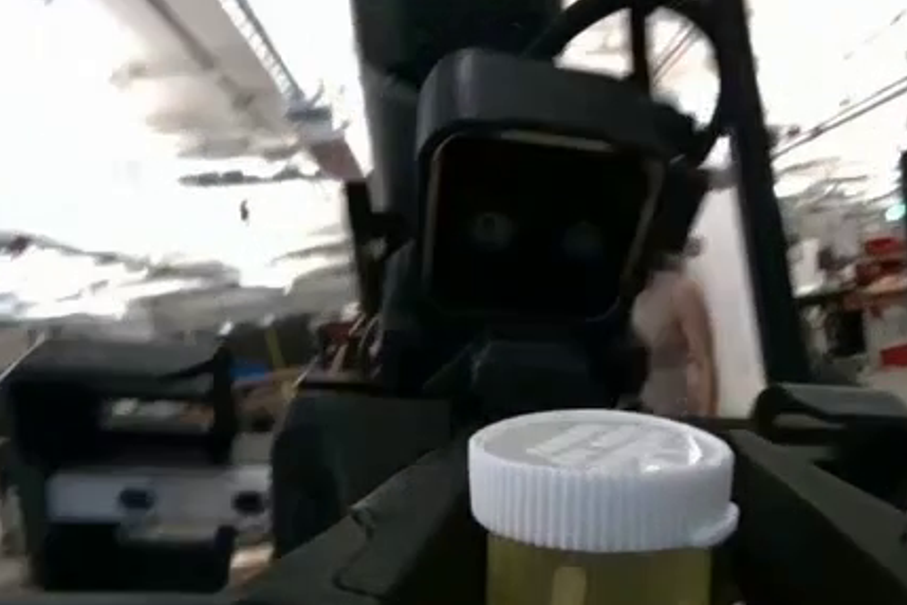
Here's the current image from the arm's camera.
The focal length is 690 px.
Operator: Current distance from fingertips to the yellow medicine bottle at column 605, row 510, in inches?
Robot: 1.6 in
